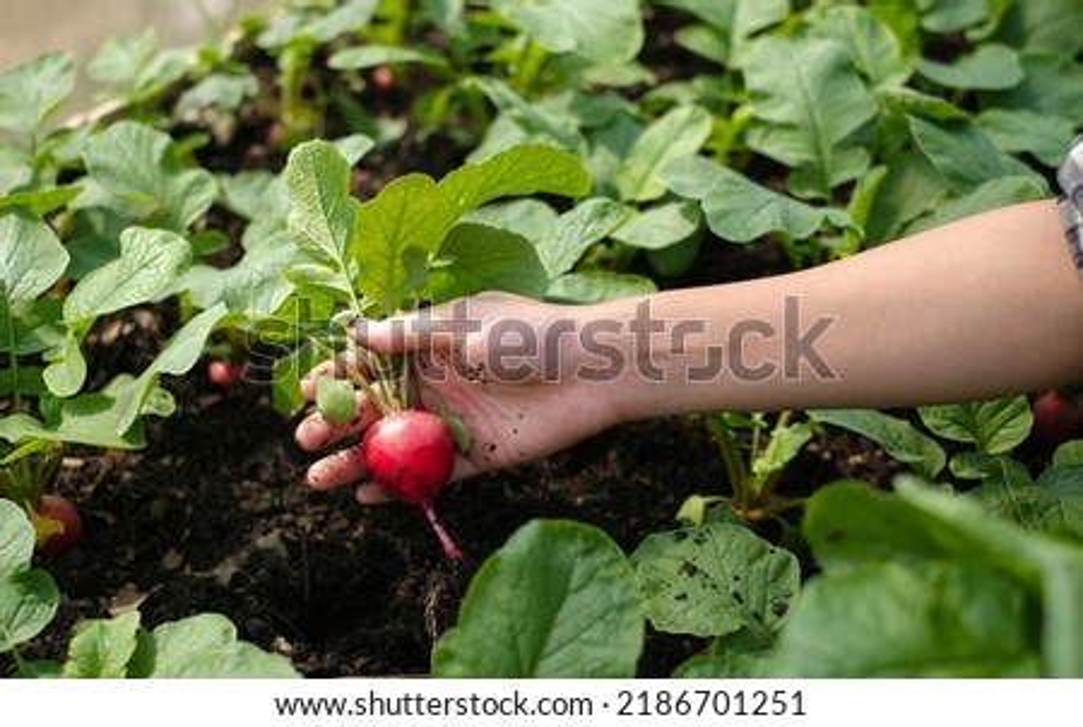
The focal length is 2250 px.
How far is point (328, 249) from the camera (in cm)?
108.2
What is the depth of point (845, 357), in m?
1.033
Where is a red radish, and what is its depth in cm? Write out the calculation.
Location: (412, 463)
Edge pixels: (391, 415), (456, 559)
Apparent size = √((456 − 391)² + (559 − 415)²) = 158 px
Real size ≈ 7.5 cm
Depth = focal length × real size / apparent size = 2250 × 7.5 / 158 = 106.8 cm
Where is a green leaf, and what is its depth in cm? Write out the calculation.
Location: (908, 624)
Edge pixels: (783, 631), (1028, 619)
Apparent size = √((1028 − 783)² + (631 − 619)²) = 245 px
Real size ≈ 8.6 cm
Depth = focal length × real size / apparent size = 2250 × 8.6 / 245 = 79.0 cm
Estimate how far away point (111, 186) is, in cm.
124.1
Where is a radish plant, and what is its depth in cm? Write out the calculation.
Location: (407, 278)
Edge pixels: (369, 470), (427, 176)
Apparent size = √((427 − 369)² + (470 − 176)²) = 300 px
Real size ≈ 14.3 cm
Depth = focal length × real size / apparent size = 2250 × 14.3 / 300 = 107.2 cm
